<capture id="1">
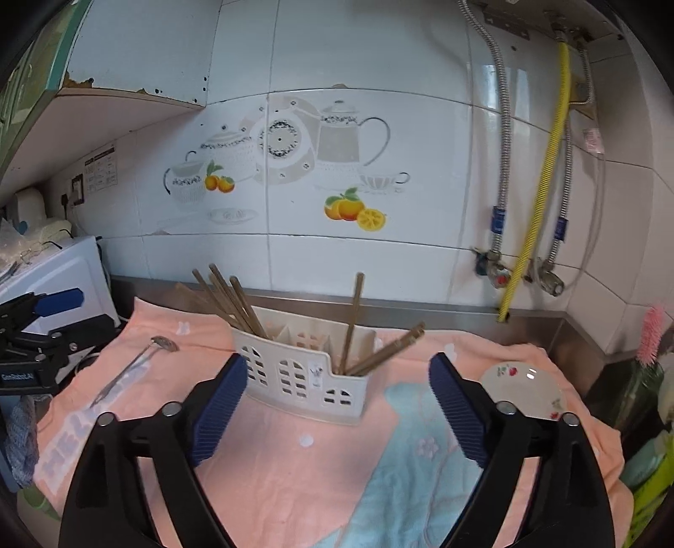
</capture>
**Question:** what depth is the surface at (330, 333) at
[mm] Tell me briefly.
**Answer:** 350 mm or so.

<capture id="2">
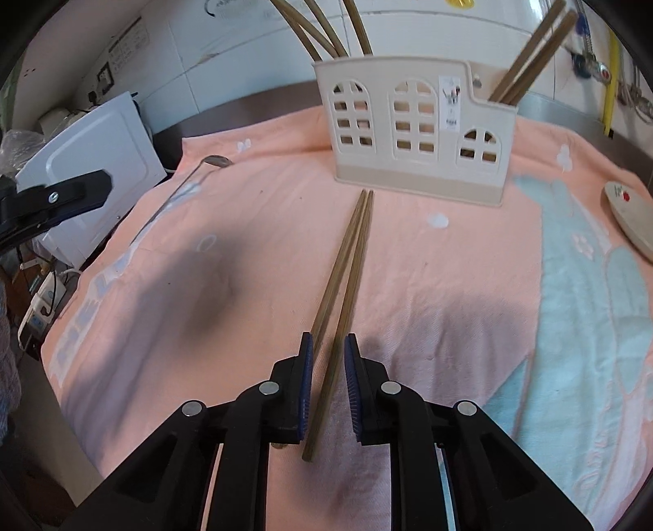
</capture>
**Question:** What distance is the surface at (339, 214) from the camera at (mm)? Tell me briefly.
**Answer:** About 232 mm from the camera.

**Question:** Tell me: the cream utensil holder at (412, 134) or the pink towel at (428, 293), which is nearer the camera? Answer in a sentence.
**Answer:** The pink towel is nearer.

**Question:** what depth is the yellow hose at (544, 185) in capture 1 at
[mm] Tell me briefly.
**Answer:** Estimated at 279 mm.

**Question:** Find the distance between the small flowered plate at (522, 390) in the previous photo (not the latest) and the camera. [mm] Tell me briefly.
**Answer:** Close to 359 mm.

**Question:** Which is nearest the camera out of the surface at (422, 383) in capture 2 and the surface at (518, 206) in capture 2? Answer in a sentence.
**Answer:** The closer one is the surface at (422, 383) in capture 2.

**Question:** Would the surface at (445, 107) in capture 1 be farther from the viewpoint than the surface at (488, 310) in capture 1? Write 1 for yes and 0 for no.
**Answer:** 0

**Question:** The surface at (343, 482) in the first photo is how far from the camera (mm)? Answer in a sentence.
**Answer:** It's roughly 259 mm from the lens.

